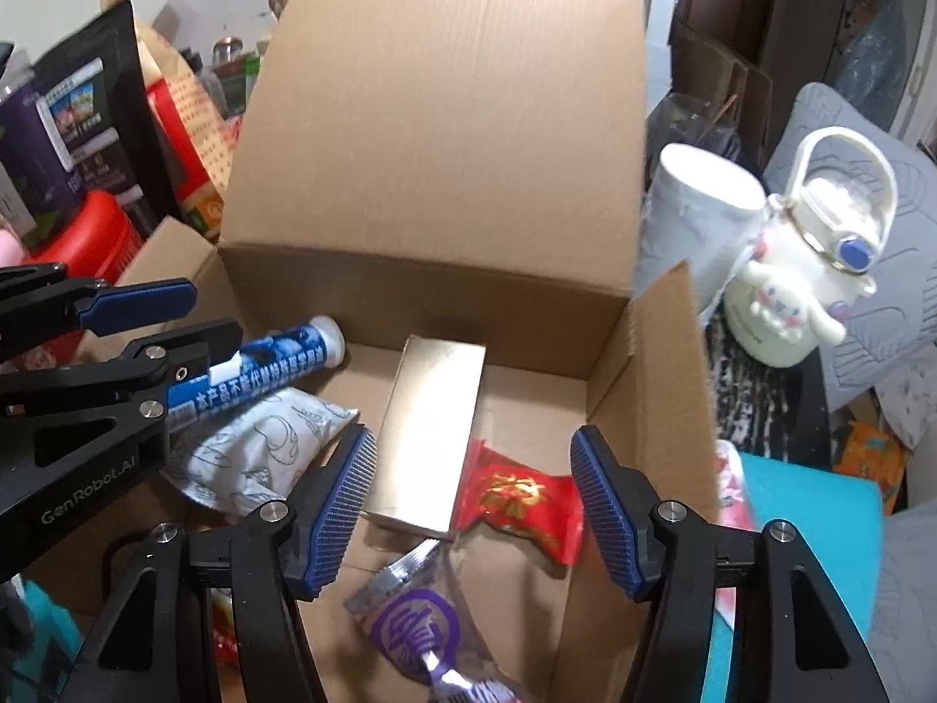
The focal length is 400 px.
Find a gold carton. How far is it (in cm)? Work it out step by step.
Position in the image: (433, 434)
Edges: (380, 427), (470, 444)
Apparent span = sqrt((470 - 380)**2 + (444 - 427)**2) = 92 px
Physical span ~ 4.5 cm
Depth = focal length * physical span / apparent span = 400 * 4.5 / 92 = 19.6 cm
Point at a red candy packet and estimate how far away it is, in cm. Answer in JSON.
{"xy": [521, 499], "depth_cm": 17.4}
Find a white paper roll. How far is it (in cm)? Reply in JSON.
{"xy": [696, 233], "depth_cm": 21.5}
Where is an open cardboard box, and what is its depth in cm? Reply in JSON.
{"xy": [443, 142], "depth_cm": 17.8}
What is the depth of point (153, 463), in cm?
7.1
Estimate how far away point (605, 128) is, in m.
0.17
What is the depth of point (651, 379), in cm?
14.3
